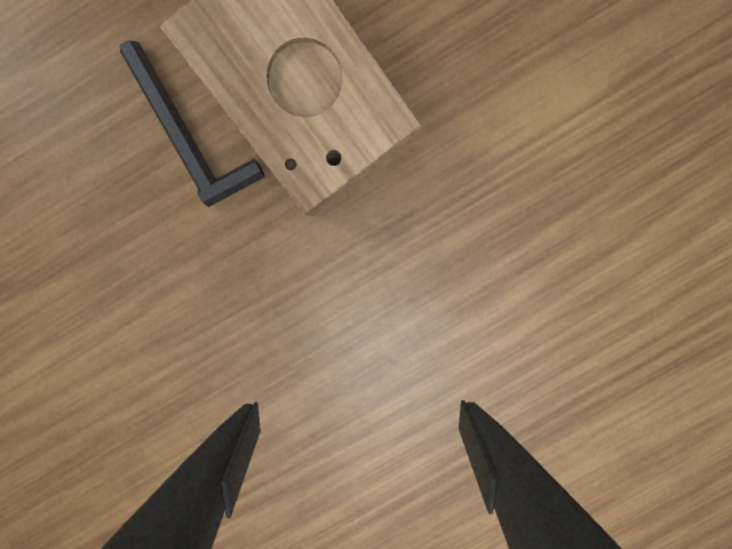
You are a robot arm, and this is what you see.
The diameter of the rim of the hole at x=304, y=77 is 1.1in.
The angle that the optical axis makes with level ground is 83°.
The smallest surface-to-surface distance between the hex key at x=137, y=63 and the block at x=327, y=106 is 0.2in.
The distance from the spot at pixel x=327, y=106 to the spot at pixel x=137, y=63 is 3.5in.
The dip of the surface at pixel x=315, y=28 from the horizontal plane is 0°.
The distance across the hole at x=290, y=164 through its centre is 0.2in.
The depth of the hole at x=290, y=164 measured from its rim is 0.2in.
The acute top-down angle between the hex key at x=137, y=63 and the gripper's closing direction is 63°.
